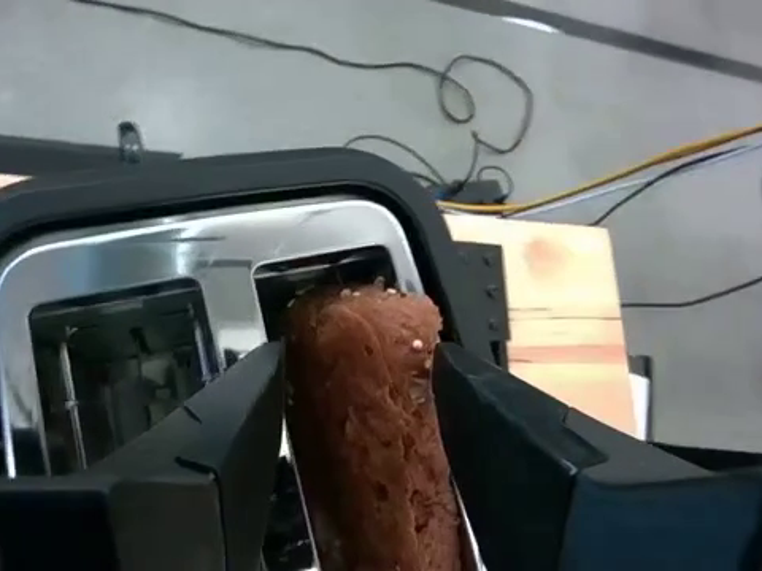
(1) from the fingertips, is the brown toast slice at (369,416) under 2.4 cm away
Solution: Yes.
